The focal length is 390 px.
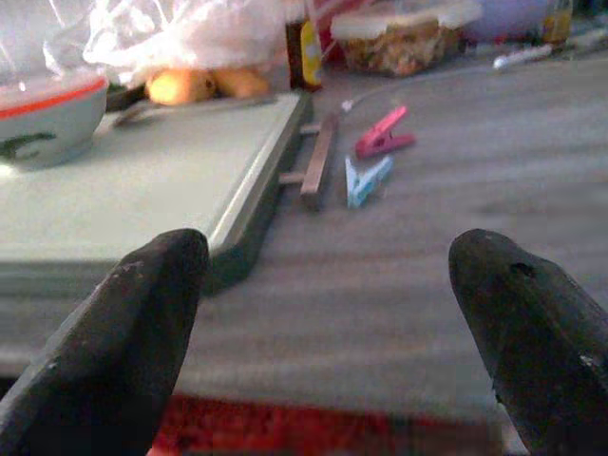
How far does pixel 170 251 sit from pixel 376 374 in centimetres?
10.1

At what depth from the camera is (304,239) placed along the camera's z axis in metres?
0.225

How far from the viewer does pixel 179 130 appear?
364 mm

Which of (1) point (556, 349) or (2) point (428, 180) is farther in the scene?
(2) point (428, 180)

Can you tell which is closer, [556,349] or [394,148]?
[556,349]

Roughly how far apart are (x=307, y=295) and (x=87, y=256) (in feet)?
0.399

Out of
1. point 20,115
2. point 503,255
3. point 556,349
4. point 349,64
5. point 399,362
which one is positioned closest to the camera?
point 556,349

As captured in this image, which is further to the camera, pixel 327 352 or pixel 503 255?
pixel 327 352

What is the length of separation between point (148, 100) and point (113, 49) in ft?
0.210

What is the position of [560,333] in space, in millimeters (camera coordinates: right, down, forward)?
(40, 17, 61)

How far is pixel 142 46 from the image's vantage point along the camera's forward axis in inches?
15.88

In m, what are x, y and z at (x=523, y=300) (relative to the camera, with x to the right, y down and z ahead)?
(0.039, 0.013, 0.069)

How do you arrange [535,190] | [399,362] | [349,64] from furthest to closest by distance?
[349,64]
[535,190]
[399,362]

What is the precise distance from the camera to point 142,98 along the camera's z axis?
480mm

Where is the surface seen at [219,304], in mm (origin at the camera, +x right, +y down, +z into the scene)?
(-43, 38, 193)

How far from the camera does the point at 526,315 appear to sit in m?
0.068

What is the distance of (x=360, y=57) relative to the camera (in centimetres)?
46.7

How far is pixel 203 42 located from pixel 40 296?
29.6 centimetres

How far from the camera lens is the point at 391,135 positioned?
12.75 inches

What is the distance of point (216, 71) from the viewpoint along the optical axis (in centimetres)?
42.8

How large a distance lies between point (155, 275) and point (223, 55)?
15.15 inches

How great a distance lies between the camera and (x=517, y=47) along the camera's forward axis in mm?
463

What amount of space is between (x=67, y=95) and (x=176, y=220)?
0.569 feet
